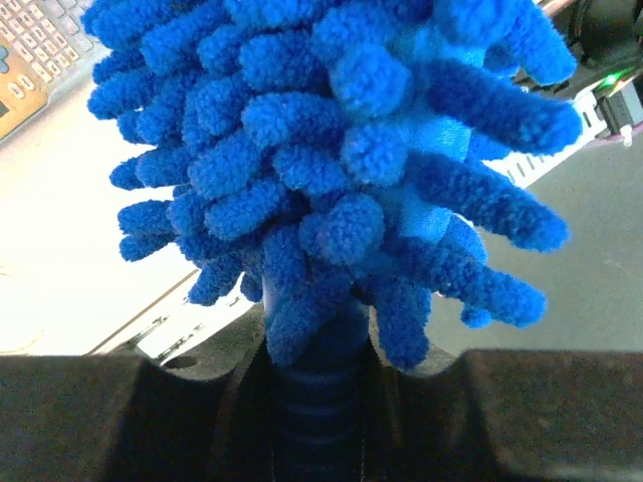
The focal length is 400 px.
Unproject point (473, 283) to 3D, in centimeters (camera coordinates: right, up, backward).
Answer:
(2.5, -0.7, -6.5)

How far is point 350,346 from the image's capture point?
0.09 meters

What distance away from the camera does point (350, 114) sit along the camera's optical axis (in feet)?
0.20

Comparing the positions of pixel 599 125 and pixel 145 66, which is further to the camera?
pixel 599 125

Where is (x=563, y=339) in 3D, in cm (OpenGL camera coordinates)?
(26.7, -11.0, -43.3)

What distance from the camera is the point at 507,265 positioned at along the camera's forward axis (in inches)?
15.75

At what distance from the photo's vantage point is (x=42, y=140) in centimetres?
31.2

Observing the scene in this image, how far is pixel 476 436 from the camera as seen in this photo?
33 mm

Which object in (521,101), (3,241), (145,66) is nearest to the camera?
(521,101)

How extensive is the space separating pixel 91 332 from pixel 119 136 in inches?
7.26

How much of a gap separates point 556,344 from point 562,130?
0.46 meters

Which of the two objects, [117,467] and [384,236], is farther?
[384,236]

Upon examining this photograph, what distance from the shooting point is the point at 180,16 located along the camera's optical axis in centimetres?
6.9

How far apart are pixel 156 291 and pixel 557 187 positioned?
39.7 cm

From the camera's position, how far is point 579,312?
42.6 cm

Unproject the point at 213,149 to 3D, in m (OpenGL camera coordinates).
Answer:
(-0.019, 0.016, -0.068)

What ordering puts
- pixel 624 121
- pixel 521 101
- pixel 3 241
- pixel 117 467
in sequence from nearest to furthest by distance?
pixel 117 467, pixel 521 101, pixel 3 241, pixel 624 121

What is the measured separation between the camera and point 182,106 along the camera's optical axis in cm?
7.2

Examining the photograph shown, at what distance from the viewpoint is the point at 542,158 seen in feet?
1.22

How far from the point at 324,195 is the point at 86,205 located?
1.093ft

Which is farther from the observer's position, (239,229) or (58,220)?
(58,220)

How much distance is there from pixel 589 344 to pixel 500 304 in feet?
1.56

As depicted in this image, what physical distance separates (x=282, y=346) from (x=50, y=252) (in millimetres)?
347
